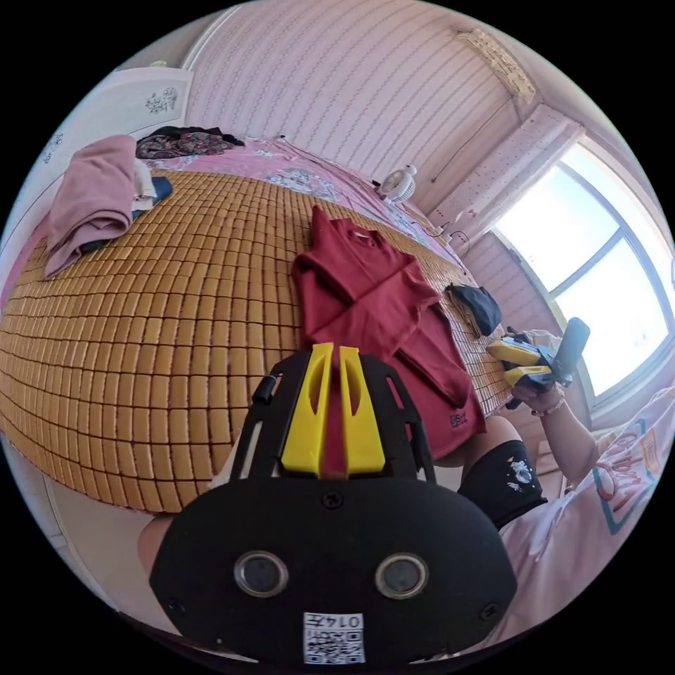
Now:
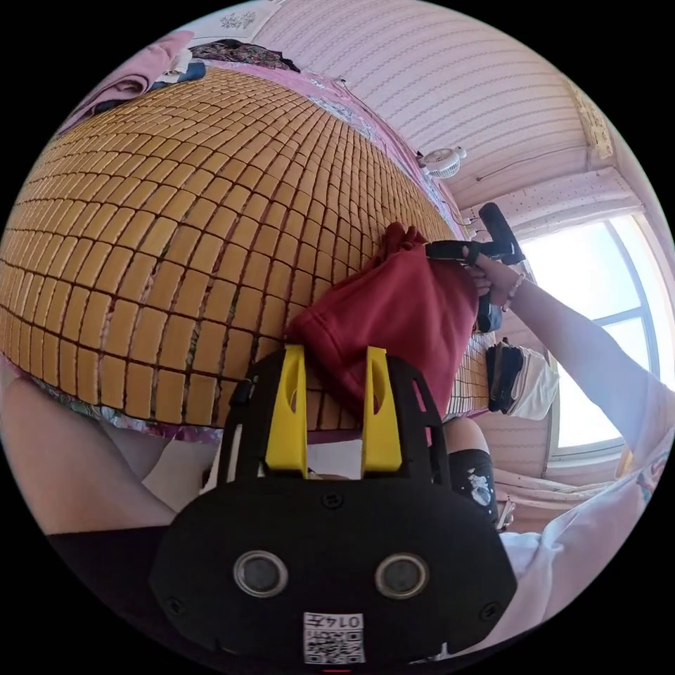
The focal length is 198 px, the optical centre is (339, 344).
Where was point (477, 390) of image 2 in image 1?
[497, 387]
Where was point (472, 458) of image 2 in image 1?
[509, 449]
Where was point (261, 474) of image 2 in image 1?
on the gripper
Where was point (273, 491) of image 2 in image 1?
on the gripper
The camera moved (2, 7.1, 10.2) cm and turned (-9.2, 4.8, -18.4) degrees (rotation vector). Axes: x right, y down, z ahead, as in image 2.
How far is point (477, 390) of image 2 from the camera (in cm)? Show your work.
Match in image 1: (497, 387)
Lens distortion: too large to triangulate
Depth by eye ~ 50.8 cm
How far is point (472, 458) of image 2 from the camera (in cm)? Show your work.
Match in image 1: (509, 449)
Lens distortion: too large to triangulate
Depth by eye ~ 28.3 cm
